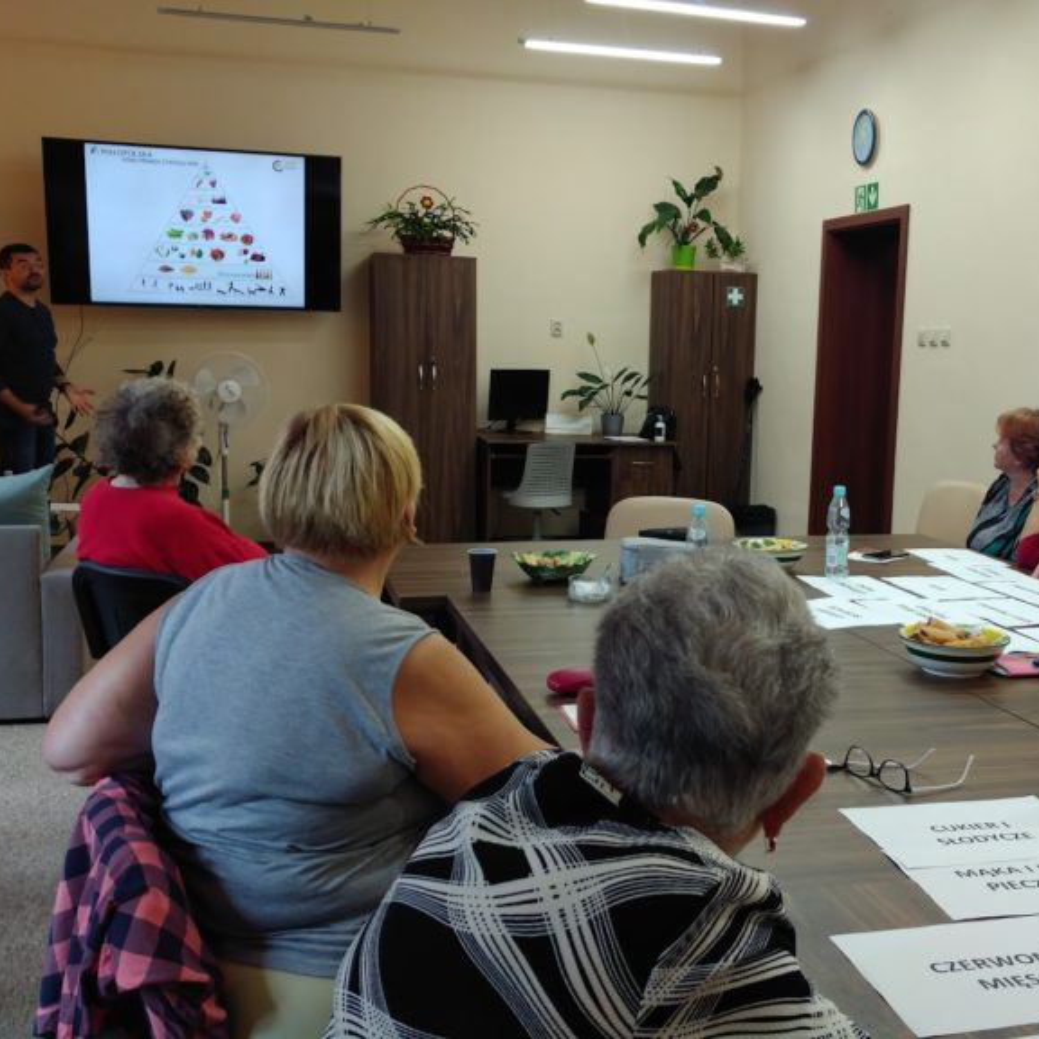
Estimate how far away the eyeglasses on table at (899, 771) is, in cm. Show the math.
Endpoints: (825, 763), (972, 770)
Actual size ≈ 22.1 cm
Apparent size = √((972 - 825)² + (770 - 763)²) = 147 px
Focal length ≈ 1260 px
Depth = focal length × actual size / apparent size = 1260 × 22.1 / 147 = 189.4 cm
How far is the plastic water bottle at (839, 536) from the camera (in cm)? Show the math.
Endpoints: (839, 484), (836, 578)
Actual size ≈ 26.5 cm
Apparent size = √((839 - 836)² + (578 - 484)²) = 94 px
Depth = focal length × actual size / apparent size = 1260 × 26.5 / 94 = 355.2 cm
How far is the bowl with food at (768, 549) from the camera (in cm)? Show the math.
Endpoints: (737, 538), (801, 559)
Actual size ≈ 19.9 cm
Apparent size = √((801 - 737)² + (559 - 538)²) = 67 px
Depth = focal length × actual size / apparent size = 1260 × 19.9 / 67 = 374.2 cm
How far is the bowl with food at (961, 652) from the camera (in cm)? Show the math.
Endpoints: (899, 633), (1007, 647)
Actual size ≈ 20.8 cm
Apparent size = √((1007 - 899)² + (647 - 633)²) = 109 px
Depth = focal length × actual size / apparent size = 1260 × 20.8 / 109 = 240.4 cm
